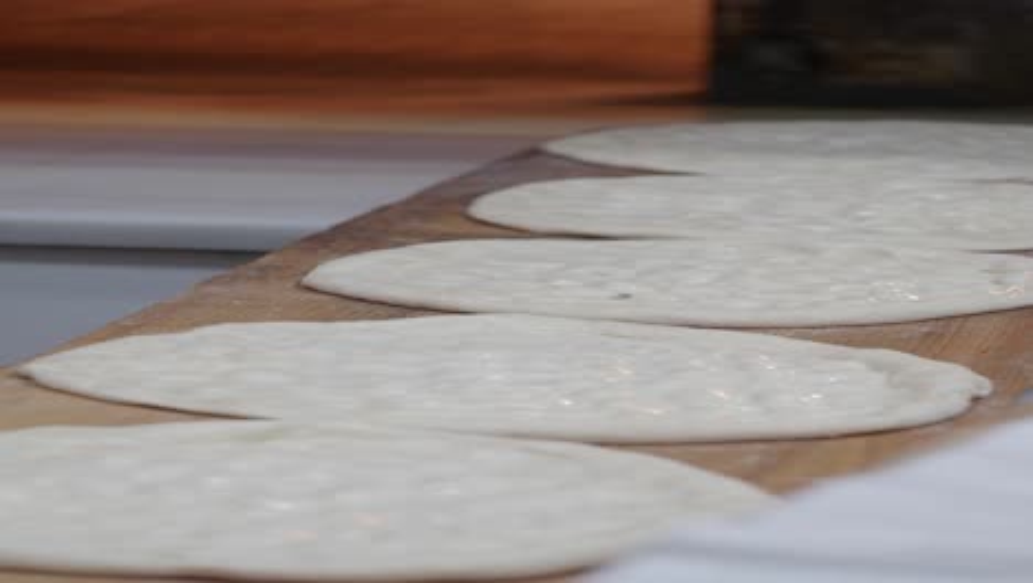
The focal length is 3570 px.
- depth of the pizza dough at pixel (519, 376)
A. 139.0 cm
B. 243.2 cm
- A
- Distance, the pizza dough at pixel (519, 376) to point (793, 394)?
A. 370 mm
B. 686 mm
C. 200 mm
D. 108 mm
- D
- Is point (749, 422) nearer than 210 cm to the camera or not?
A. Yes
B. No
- A
